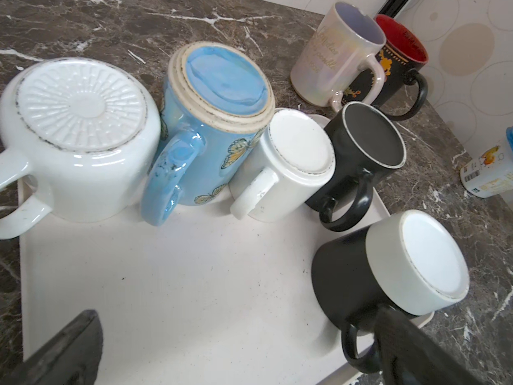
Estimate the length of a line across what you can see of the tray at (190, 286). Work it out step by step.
True size ≈ 23.5 cm
Edges: (23, 314), (318, 306)
Size in pixels = √((318 - 23)² + (314 - 306)²) = 295 px
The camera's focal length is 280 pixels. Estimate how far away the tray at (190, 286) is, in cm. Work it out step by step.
Distance from the camera = focal length × true size / size in pixels = 280 × 23.5 / 295 = 22.3 cm
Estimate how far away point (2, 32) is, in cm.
28.5
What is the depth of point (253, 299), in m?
0.246
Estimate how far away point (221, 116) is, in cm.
18.1
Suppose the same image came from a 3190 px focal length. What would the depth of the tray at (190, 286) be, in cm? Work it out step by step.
Distance from the camera = focal length × true size / size in pixels = 3190 × 23.5 / 295 = 254.1 cm
